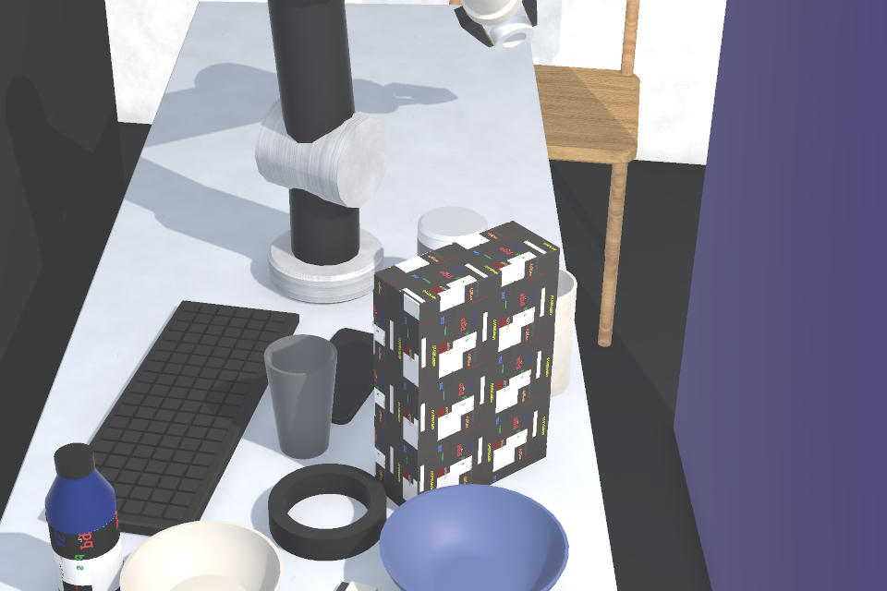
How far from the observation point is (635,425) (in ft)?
9.38

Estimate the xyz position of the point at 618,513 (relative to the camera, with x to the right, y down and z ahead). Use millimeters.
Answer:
(316, 394, 2630)

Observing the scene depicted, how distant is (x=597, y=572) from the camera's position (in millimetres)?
1232

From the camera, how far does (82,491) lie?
112.7cm

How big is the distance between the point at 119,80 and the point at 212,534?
291.2cm

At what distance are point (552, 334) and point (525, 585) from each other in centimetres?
22.4

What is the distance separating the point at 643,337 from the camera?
3129 mm

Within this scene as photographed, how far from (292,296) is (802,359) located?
71.0cm

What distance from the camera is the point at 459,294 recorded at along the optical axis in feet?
3.91

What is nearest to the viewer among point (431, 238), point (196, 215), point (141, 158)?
point (431, 238)

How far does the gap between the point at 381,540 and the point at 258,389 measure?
0.950ft

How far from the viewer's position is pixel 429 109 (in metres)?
2.03

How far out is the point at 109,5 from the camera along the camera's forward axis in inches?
150.94

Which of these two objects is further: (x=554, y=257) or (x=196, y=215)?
(x=196, y=215)

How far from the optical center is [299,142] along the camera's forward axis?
1.52 meters

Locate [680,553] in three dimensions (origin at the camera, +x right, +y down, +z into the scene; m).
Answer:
(0.413, 0.450, 2.542)

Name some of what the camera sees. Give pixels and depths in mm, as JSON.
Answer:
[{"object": "box", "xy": [464, 361], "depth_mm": 1231}, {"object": "bottle", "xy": [83, 524], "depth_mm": 1131}]

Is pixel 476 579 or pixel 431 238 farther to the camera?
pixel 431 238
